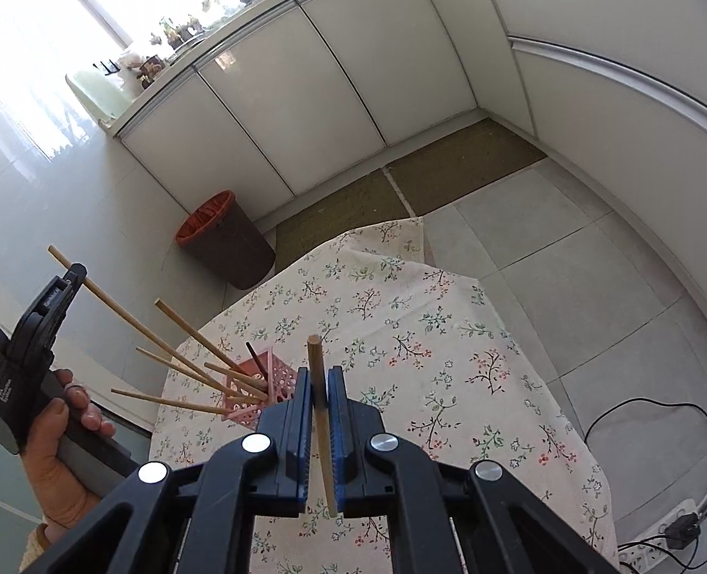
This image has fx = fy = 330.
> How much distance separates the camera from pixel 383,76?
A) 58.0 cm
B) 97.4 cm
B
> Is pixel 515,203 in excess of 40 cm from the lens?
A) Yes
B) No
A
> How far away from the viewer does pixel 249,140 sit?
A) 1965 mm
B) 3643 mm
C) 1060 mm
C
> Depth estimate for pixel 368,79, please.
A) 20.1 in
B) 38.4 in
B
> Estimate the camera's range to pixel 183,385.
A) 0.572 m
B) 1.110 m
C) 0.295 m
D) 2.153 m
A
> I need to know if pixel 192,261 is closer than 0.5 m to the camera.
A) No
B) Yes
A
